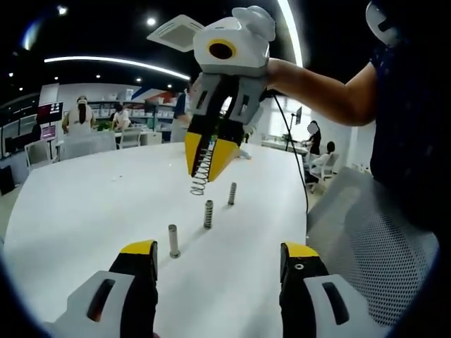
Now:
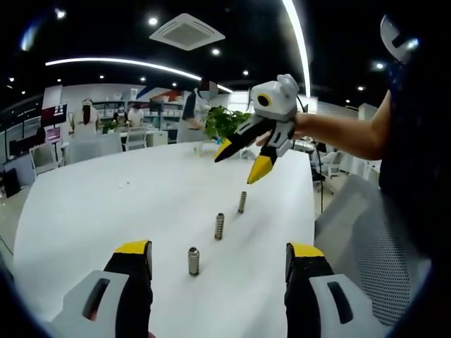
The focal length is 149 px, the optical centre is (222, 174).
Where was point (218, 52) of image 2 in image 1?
hidden
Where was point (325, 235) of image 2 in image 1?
[318, 228]
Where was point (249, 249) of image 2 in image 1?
[239, 239]
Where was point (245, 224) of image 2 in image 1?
[236, 216]
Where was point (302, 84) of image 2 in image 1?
hidden
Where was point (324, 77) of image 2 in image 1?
hidden
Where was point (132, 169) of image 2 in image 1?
[125, 165]
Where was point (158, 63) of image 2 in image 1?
[154, 63]
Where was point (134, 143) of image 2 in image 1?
[128, 143]
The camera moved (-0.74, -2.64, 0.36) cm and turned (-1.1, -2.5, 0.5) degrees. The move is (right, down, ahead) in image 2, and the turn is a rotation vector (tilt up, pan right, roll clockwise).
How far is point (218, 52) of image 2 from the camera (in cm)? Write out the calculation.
Same point in image 1: hidden, so can't triangulate
Depth by eye ~ 283.4 cm
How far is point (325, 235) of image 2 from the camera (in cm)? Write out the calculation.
Same point in image 1: (318, 228)
Lens distortion: too large to triangulate
Depth by eye ~ 27.2 cm
